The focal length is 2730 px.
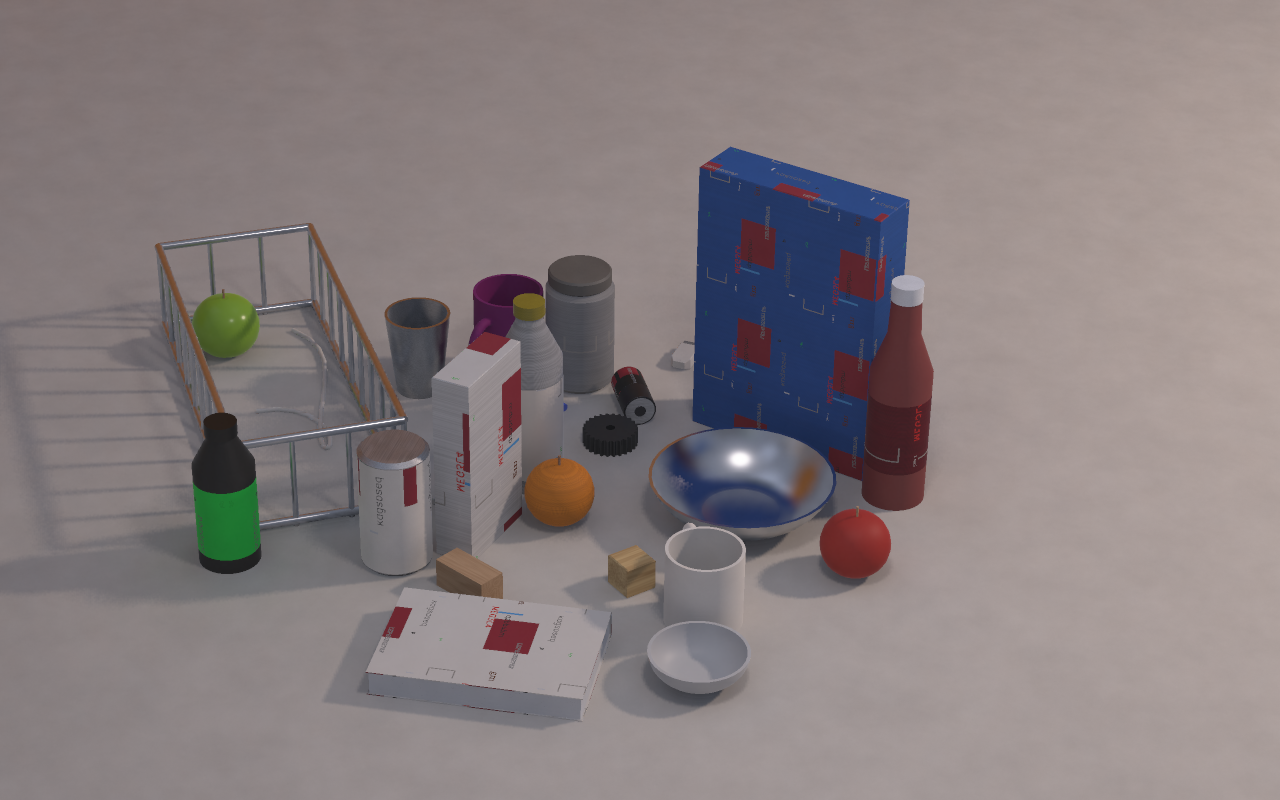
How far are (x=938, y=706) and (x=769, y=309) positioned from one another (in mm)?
465

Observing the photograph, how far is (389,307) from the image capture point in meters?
2.753

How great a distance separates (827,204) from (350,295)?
649 mm

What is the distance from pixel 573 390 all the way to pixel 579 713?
53.5 centimetres

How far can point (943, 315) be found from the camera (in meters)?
2.934

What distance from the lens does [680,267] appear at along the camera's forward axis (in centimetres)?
301.9

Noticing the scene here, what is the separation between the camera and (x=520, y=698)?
2.319 meters

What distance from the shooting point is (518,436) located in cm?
253.9

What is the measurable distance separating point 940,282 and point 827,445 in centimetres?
41.3

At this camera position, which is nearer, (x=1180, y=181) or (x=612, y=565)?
(x=612, y=565)

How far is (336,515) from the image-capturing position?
257.3 centimetres

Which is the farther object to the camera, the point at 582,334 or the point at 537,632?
the point at 582,334

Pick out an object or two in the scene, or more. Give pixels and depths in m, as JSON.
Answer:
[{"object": "block", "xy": [468, 575], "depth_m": 2.452}, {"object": "cup", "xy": [417, 343], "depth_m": 2.726}]

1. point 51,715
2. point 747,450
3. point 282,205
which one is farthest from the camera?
point 282,205

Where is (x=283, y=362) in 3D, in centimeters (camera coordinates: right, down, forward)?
(-36.9, -3.9, 282.8)

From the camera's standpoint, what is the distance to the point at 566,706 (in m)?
2.314

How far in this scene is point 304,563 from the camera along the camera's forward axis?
8.250ft

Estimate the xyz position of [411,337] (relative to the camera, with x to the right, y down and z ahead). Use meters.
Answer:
(-0.228, -0.062, 2.722)
